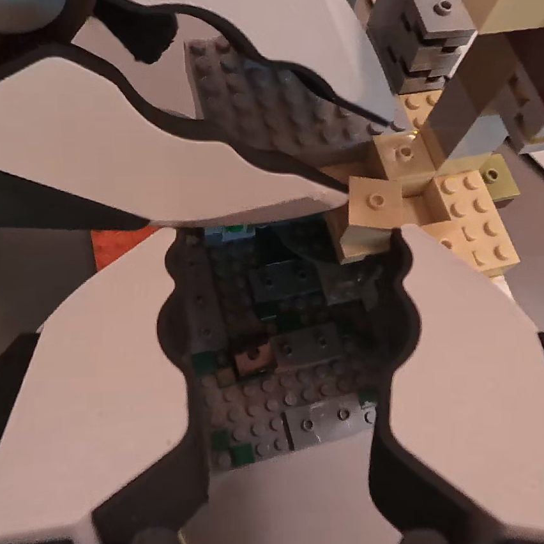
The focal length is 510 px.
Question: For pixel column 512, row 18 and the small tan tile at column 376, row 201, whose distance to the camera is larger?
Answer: the small tan tile at column 376, row 201

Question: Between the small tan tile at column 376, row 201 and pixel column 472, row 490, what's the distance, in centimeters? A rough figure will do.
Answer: 10 centimeters

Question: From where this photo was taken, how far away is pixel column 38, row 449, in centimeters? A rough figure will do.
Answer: 7 centimeters

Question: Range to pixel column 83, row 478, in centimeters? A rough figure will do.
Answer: 7 centimeters

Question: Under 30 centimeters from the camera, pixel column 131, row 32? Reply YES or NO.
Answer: YES

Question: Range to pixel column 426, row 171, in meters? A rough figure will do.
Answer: 0.15 meters

